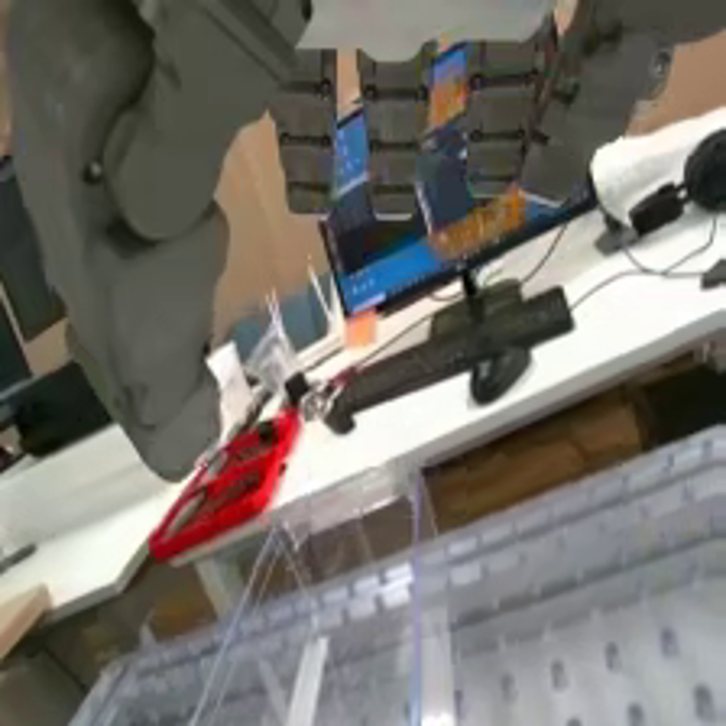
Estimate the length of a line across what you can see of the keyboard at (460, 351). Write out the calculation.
True size ≈ 42.4 cm
Endpoints: (334, 404), (567, 307)
Size in pixels = √((567 - 334)² + (404 - 307)²) = 252 px
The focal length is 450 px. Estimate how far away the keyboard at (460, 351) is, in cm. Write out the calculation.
Distance = focal length · true size / size in pixels = 450 · 42.4 / 252 = 75.7 cm
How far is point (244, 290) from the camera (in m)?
2.790
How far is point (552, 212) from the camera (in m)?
0.852
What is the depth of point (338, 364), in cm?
118.0
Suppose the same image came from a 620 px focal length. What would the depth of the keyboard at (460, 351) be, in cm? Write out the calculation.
Distance = focal length · true size / size in pixels = 620 · 42.4 / 252 = 104.3 cm
